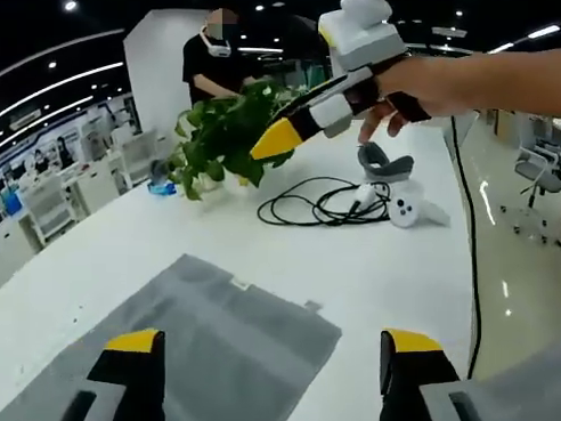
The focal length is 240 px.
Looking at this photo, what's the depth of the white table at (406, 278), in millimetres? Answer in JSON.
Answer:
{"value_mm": 328}
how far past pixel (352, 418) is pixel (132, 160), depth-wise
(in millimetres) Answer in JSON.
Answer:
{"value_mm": 2016}
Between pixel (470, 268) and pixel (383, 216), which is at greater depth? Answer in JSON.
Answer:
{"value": "pixel (383, 216)"}
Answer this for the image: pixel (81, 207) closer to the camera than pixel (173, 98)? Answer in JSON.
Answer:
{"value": true}
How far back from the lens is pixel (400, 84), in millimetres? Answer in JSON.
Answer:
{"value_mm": 171}
